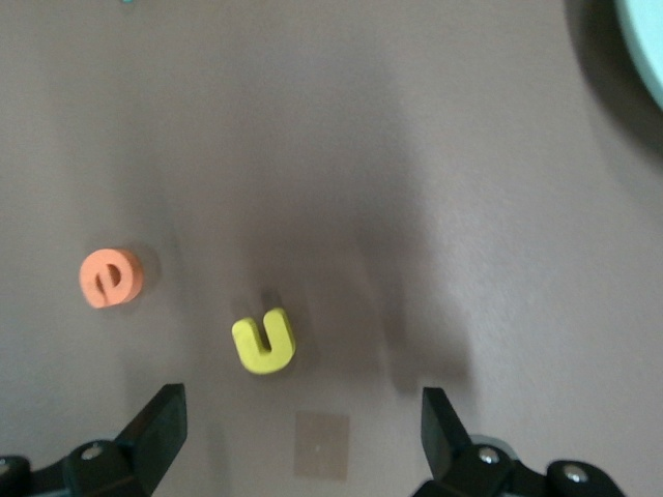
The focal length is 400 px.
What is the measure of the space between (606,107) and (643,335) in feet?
0.308

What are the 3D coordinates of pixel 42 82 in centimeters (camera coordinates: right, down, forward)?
(-13.4, -7.7, 18.2)

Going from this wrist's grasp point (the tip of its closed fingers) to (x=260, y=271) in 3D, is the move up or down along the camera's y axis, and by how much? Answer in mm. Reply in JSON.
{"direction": "up", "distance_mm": 50}

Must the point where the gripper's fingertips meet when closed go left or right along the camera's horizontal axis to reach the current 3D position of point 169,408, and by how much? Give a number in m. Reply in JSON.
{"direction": "left", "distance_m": 0.045}

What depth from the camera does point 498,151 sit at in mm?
164

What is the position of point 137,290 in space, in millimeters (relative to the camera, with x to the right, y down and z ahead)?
(-88, 18, 179)

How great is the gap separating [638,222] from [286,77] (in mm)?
157

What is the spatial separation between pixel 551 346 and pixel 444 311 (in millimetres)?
46

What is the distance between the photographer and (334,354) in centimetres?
17.4

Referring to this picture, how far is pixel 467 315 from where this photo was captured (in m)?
0.168

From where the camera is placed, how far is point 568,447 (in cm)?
16.6

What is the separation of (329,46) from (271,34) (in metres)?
0.026

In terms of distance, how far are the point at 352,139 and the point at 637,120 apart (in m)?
0.114

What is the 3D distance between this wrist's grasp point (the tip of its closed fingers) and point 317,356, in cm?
1.7

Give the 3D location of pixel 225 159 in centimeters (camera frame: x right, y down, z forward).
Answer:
(-4.8, -4.0, 17.6)

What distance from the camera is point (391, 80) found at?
168 mm

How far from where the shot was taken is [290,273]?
0.174 meters

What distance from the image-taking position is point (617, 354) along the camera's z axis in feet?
0.534

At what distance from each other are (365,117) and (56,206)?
0.482 feet

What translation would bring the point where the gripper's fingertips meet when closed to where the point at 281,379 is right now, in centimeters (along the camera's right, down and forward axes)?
(-1.2, -0.3, 1.2)

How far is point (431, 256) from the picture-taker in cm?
16.8

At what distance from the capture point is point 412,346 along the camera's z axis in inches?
6.71
